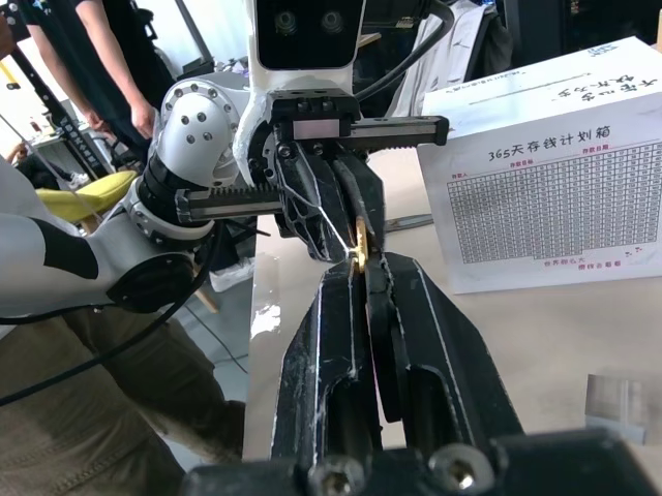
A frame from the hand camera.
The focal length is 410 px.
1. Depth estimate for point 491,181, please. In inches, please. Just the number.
11.6
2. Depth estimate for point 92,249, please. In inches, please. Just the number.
11.7
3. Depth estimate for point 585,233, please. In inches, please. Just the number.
11.5
